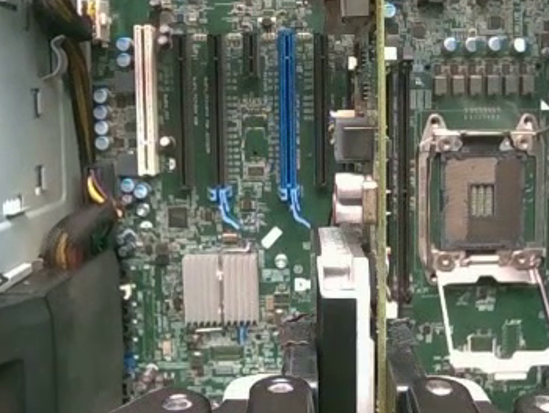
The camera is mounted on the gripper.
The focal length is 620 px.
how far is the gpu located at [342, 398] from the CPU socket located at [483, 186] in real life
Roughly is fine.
269 millimeters

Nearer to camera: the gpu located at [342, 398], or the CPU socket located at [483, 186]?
the gpu

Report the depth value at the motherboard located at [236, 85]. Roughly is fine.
363 millimeters

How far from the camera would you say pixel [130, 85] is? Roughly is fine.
361 millimeters

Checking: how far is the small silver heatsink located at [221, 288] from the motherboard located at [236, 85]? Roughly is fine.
121 millimeters

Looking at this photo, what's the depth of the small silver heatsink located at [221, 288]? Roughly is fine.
378 millimeters

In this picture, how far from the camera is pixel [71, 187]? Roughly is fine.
358 millimeters

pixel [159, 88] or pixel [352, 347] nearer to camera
pixel [352, 347]

